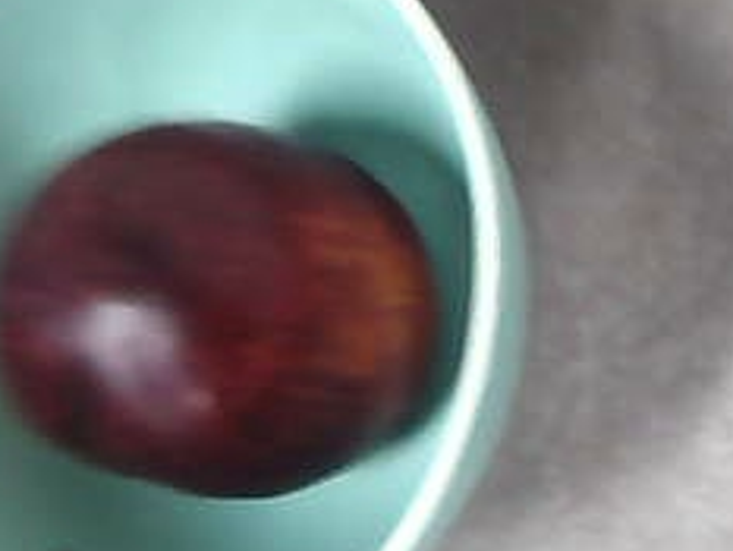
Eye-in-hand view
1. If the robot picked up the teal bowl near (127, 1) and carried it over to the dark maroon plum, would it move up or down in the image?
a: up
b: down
b
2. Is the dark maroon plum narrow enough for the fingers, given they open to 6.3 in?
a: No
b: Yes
b
